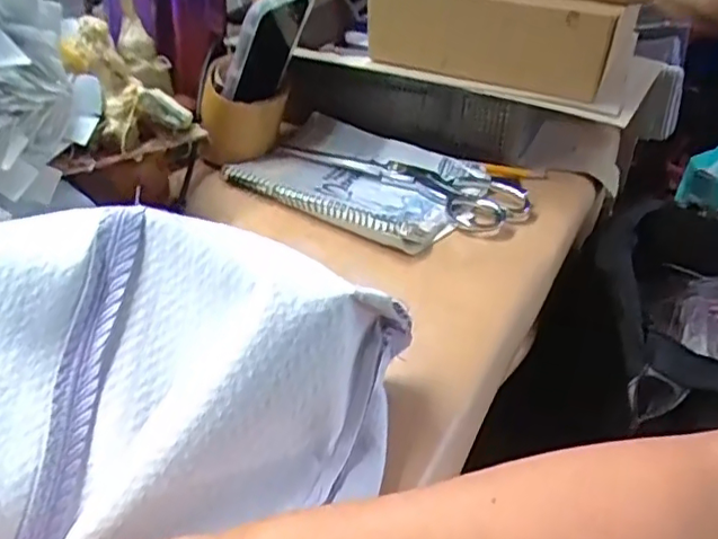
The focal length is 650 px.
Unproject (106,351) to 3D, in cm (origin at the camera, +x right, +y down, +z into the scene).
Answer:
(-12.1, 3.9, 31.1)

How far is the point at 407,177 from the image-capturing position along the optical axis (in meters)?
0.577

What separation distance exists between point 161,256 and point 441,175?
0.329 metres

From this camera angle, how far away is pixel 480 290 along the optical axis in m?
0.479

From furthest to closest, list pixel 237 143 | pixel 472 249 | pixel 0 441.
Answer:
pixel 237 143 → pixel 472 249 → pixel 0 441

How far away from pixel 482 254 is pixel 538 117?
13.6cm

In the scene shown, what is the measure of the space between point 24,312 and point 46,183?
0.556 feet

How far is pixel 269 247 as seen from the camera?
315mm

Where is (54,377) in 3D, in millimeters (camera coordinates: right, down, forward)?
(-141, 50, 302)

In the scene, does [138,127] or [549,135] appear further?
[549,135]

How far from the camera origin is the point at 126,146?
18.48 inches

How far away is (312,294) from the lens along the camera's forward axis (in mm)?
312

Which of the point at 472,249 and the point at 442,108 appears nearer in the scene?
the point at 472,249

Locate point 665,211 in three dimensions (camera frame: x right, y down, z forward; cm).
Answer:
(30.7, -5.8, 65.3)

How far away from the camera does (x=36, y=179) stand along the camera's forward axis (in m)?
0.435

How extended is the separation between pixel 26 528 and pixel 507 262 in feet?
1.227

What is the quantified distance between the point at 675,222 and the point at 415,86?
293mm

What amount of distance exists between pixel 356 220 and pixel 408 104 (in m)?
0.165

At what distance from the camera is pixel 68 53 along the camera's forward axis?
1.470 feet

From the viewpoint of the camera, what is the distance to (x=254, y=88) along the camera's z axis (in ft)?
2.145

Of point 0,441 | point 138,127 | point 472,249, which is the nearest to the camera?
point 0,441

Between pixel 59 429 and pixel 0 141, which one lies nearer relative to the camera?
pixel 59 429

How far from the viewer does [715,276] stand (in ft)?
2.067
